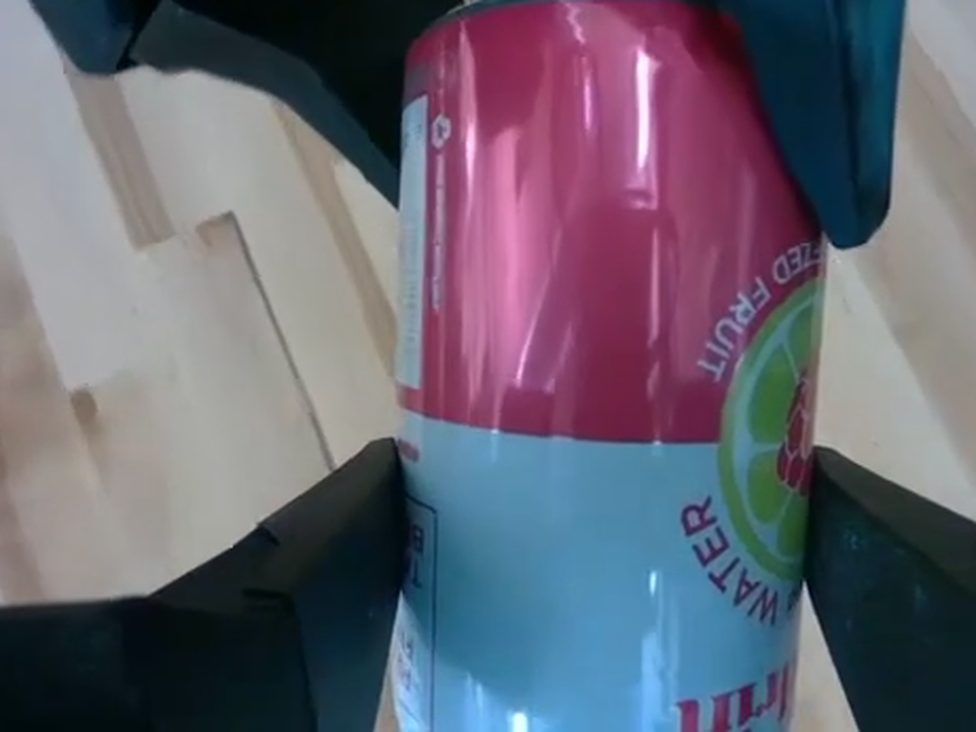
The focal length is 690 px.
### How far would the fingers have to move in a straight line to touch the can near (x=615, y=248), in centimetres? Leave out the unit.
4.3

